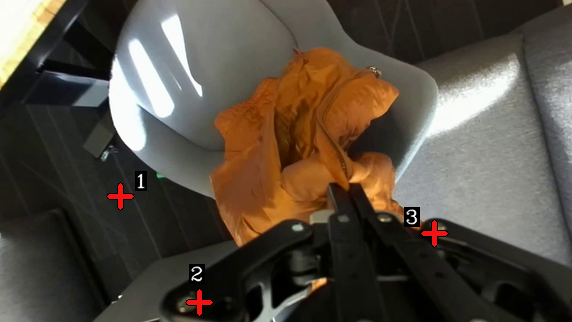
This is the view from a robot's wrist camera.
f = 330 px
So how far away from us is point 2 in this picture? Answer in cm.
8.4 centimeters.

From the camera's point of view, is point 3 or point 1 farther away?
I think point 1.

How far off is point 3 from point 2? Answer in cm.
Approximately 8.3 centimeters.

